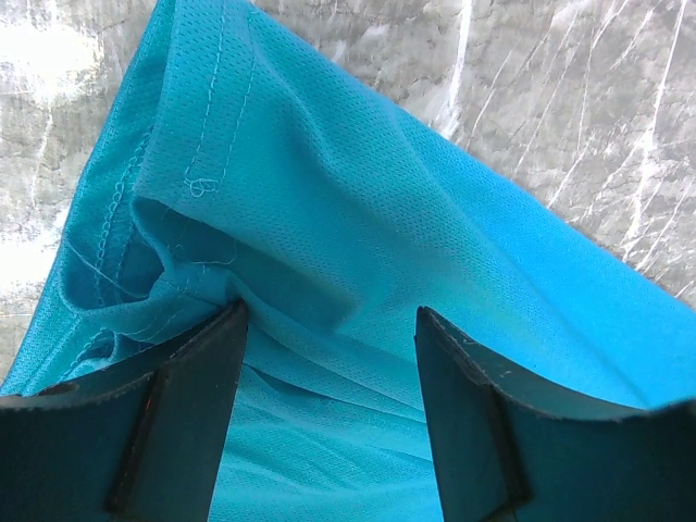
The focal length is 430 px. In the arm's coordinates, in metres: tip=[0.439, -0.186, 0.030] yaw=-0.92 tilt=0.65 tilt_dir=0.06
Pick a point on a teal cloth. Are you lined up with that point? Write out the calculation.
Teal cloth: pixel (250, 174)
Going straight down, the gripper lands at: (326, 310)
Error right in the picture ≈ -0.025 m
Error up in the picture ≈ 0.050 m
Picture right, in the arm's axes = (cos(yaw), sin(yaw)) = (cos(-0.92), sin(-0.92)) = (0.606, -0.796)
Picture up, in the arm's axes = (-sin(yaw), cos(yaw)) = (0.796, 0.606)
Move = error right × picture right + error up × picture up = -0.025 × (0.606, -0.796) + 0.050 × (0.796, 0.606) = (0.025, 0.050) m
New position = tip + move = (0.439, -0.186) + (0.025, 0.050) = (0.464, -0.136) m
Distance to move = √(0.025² + 0.050²) = 0.056 m
Lined up (within 0.02 m)? 0.056 ≥ 0.02, so no
